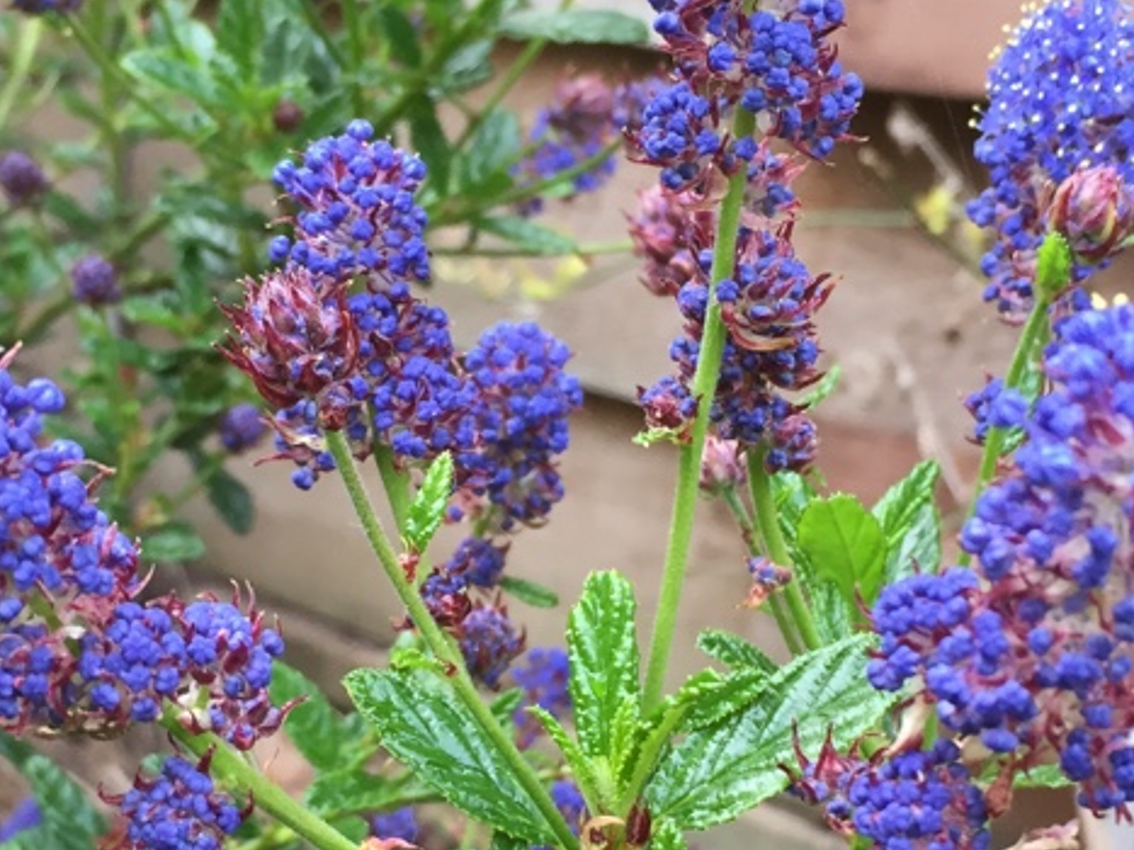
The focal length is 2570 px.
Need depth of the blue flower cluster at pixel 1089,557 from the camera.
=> 0.269 m
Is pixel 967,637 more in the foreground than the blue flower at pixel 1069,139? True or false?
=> true
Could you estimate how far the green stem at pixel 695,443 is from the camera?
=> 0.304 m
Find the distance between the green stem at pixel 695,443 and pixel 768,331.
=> 0.018 m
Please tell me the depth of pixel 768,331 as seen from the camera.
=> 0.311 m
